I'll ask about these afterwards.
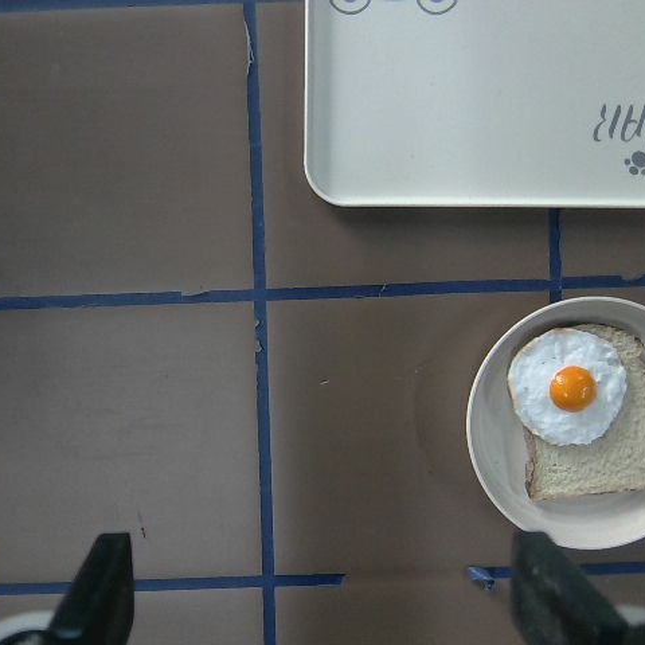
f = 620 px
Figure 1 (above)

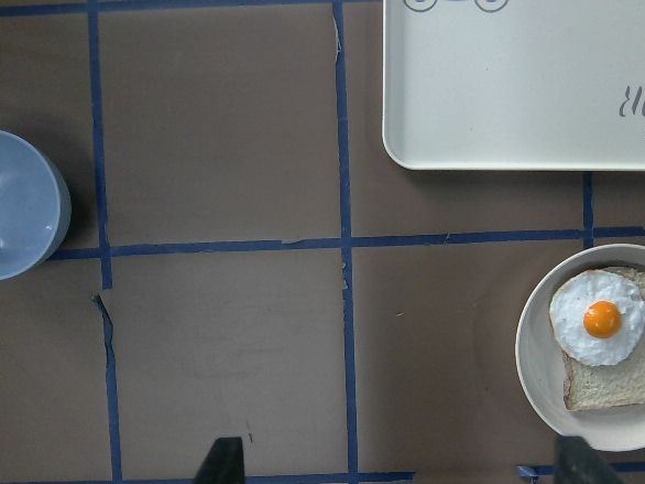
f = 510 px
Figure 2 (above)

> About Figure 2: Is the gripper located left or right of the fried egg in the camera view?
left
